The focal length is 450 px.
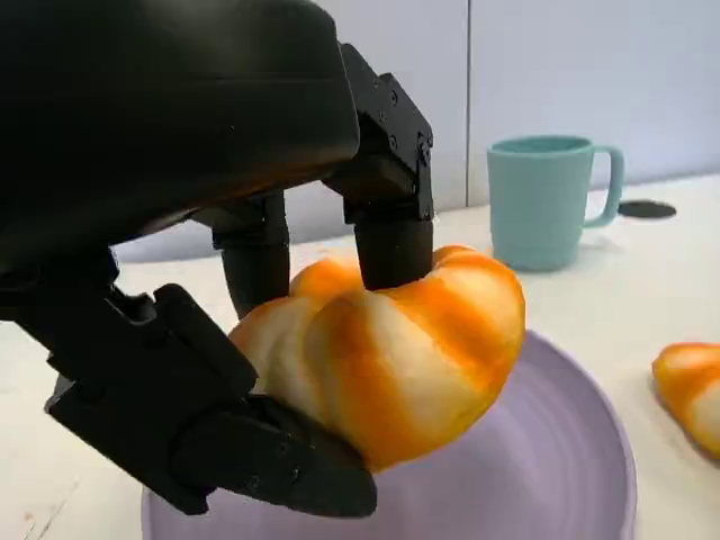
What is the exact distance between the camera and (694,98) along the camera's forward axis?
46.4 centimetres

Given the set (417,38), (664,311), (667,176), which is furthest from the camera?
(667,176)

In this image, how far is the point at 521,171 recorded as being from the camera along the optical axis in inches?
12.39

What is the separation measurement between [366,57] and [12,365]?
0.374 m

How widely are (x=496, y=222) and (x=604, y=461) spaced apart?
214mm

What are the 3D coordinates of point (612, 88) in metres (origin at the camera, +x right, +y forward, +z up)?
(0.251, 0.446, 0.188)

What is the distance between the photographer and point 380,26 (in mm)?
390

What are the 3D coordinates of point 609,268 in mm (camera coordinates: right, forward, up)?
(198, 359, 3)

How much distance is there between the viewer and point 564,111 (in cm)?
45.2

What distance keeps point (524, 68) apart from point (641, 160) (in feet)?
0.618

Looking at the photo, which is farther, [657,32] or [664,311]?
[657,32]

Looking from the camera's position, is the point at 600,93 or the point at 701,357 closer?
the point at 701,357

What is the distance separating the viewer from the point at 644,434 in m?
0.206

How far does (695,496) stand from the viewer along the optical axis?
17.8 centimetres

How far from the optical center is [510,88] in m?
0.433

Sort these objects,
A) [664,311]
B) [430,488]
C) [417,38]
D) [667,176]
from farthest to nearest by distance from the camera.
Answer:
[667,176], [417,38], [664,311], [430,488]

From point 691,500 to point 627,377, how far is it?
0.074m

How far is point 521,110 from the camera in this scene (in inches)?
17.55

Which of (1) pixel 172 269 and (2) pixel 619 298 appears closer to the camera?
(2) pixel 619 298

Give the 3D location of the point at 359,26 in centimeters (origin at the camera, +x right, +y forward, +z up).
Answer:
(-0.6, 38.7, 21.7)

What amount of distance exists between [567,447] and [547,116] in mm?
366

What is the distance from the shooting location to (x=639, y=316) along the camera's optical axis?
295mm

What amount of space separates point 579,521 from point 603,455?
0.029 metres
